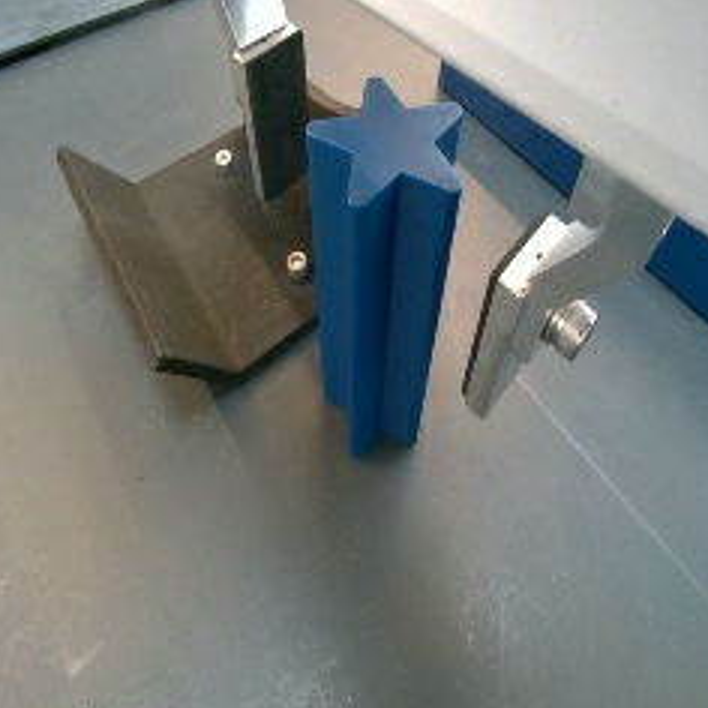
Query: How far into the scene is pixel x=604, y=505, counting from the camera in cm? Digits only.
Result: 18.3
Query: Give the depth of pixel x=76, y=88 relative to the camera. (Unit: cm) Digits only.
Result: 31.3
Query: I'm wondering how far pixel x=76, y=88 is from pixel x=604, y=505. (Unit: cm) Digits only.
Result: 36.2
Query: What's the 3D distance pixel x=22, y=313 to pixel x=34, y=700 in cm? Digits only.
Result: 13.7
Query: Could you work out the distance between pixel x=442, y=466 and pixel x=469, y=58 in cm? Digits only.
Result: 13.3
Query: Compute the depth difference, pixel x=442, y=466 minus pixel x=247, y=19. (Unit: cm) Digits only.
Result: 4.1
